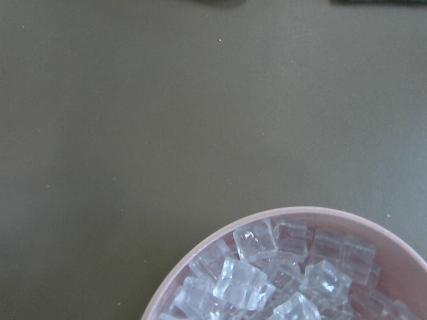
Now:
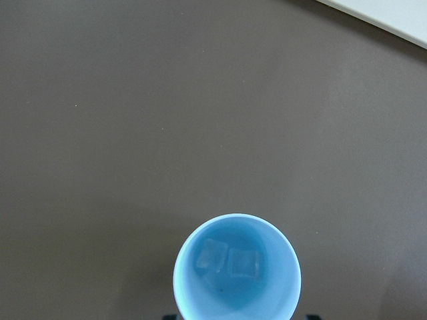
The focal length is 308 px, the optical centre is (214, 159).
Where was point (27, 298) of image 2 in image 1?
out of view
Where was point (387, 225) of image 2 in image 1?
[122, 167]
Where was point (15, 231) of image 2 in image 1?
out of view
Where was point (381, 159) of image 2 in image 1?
[113, 100]
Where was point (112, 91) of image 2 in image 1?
out of view
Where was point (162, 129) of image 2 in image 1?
out of view
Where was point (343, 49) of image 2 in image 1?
out of view
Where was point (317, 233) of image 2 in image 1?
[47, 187]
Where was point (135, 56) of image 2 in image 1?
out of view
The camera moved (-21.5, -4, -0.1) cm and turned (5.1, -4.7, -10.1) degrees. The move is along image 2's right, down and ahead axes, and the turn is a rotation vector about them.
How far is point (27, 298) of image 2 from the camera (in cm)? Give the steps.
In image 1: out of view, so can't triangulate
Depth ~ 25.4 cm
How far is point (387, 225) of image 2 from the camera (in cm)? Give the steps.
In image 1: (122, 167)
Lens distortion: small
Corrected for the turn = (122, 167) rotated by (-5.1, 4.7, 10.1) degrees = (146, 180)
Shift in x = 146 - 387 = -241 px
Pixels from centre = 146 - 214 = -68 px
Depth = (focal length * move right - pixels from centre * move ahead) / shift = (308 * (-21.5) - (-68) * (-0.1)) / (-241) = (-6622 - 6.8) / (-241) = -6628.8 / (-241) = 27.5 cm
